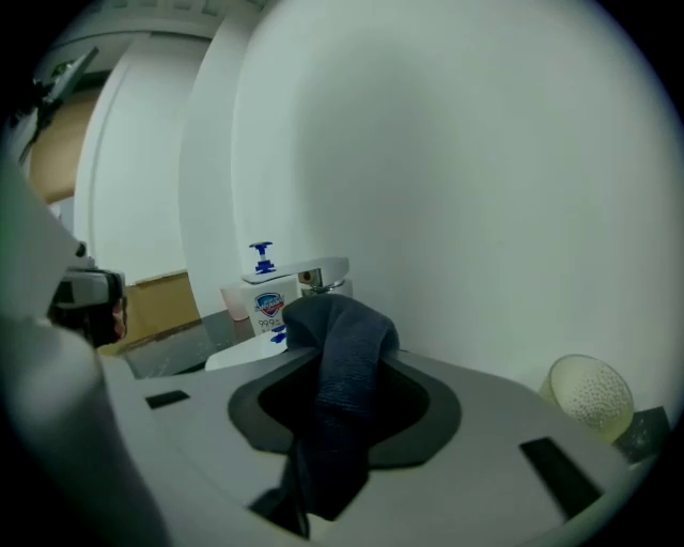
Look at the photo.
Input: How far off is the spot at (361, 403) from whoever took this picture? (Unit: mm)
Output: 70
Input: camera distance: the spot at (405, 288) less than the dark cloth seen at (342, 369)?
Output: No.
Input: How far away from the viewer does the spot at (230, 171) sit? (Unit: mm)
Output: 493
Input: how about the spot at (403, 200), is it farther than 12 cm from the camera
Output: Yes.
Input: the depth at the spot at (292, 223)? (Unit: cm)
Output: 30.0
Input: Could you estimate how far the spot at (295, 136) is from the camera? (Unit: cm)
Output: 24.3
